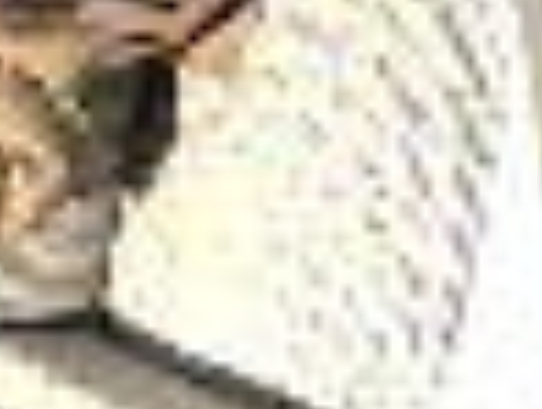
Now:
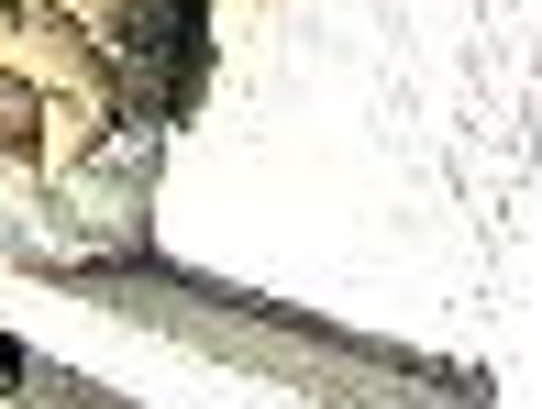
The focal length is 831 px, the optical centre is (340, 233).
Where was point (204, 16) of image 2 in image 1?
[167, 91]
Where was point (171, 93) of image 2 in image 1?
[129, 164]
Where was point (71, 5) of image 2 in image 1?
[38, 72]
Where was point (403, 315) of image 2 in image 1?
[339, 394]
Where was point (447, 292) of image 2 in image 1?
[386, 373]
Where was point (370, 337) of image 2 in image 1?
out of view
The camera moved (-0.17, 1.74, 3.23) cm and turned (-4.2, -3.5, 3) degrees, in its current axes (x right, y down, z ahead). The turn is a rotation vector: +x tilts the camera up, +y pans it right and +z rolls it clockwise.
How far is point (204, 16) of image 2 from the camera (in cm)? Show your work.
In image 1: (167, 91)
Lens distortion: too large to triangulate
Depth by eye: about 95.6 cm
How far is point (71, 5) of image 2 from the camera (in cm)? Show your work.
In image 1: (38, 72)
Lens distortion: too large to triangulate
Depth by eye: about 77.5 cm
